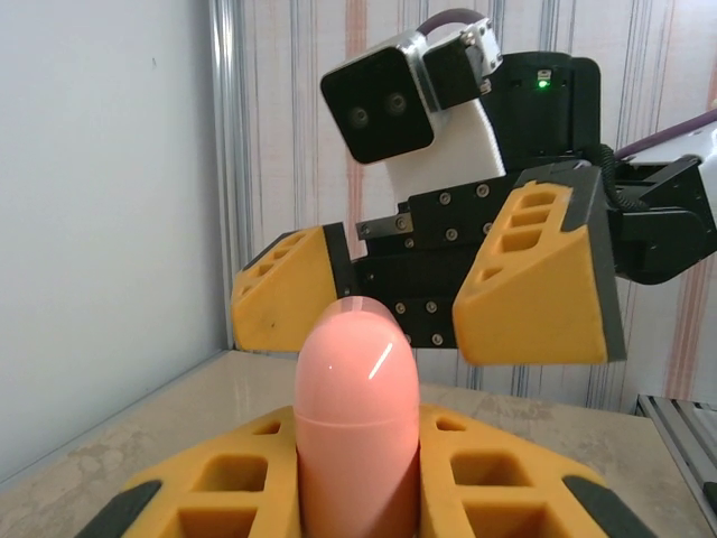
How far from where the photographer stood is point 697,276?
632 millimetres

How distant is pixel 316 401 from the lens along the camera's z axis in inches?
2.81

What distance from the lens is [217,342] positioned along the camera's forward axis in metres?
0.977

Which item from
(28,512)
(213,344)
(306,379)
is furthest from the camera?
(213,344)

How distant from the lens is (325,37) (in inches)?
29.55

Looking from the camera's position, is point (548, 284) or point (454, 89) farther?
point (454, 89)

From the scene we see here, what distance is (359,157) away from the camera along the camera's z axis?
0.190 m

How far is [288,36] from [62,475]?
73.9 cm

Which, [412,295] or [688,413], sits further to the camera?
[688,413]

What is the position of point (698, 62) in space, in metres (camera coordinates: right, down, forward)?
(0.461, -0.276, 0.583)

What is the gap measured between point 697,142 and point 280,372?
65.9cm

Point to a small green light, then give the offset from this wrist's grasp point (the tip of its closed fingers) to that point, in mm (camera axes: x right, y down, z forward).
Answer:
[543,82], offset (92, -127, 124)

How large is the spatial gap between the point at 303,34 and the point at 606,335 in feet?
2.624

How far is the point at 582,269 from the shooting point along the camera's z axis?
0.329 feet

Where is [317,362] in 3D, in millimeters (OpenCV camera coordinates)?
(-6, 16, 73)

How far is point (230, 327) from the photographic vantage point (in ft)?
3.077

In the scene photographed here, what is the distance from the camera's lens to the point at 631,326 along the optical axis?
2.223 ft

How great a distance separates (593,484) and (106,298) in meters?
0.762
